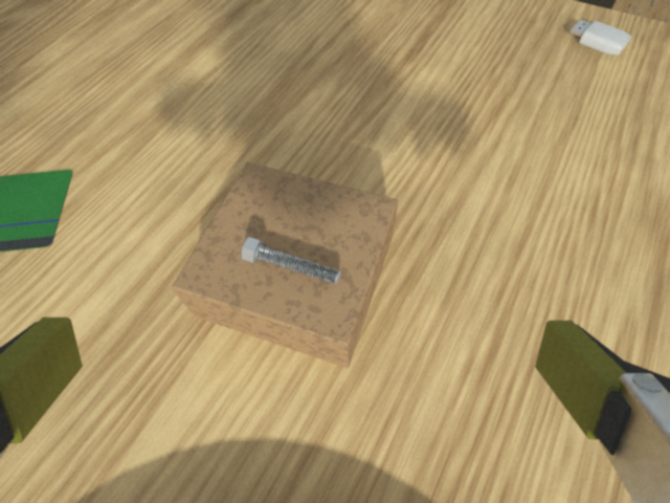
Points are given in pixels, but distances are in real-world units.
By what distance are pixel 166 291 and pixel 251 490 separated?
0.098 meters

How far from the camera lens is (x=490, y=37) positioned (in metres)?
0.304

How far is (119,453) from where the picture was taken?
17.0cm

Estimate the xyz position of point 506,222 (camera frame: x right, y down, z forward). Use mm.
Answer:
(89, -15, 221)

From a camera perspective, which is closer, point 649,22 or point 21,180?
point 21,180

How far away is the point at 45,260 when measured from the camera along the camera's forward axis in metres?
0.218

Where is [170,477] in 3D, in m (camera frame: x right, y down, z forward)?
(-0.064, 0.088, 0.165)

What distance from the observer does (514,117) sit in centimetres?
26.1

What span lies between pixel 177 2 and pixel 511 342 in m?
0.352

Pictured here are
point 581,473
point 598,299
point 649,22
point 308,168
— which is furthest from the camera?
point 649,22

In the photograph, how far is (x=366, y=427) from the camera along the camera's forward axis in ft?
0.563

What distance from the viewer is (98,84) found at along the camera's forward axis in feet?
0.955

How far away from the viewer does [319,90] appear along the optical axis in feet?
0.919

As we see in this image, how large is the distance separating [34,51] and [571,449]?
0.414 meters

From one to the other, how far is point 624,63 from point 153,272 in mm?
325

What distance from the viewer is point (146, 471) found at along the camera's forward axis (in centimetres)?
16.6

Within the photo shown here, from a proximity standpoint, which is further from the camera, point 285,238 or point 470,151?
point 470,151
